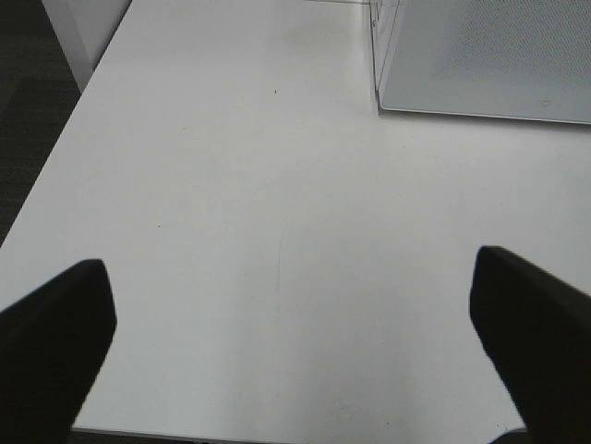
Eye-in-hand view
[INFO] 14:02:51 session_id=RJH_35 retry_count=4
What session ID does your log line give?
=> The session ID is RJH_35.
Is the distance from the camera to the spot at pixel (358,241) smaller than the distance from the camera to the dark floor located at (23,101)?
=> Yes.
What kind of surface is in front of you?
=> It is a smooth, pale, flat surface with a few tiny dark specks.
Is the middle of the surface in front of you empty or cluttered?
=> Empty
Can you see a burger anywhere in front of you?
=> No, there is no burger in view.
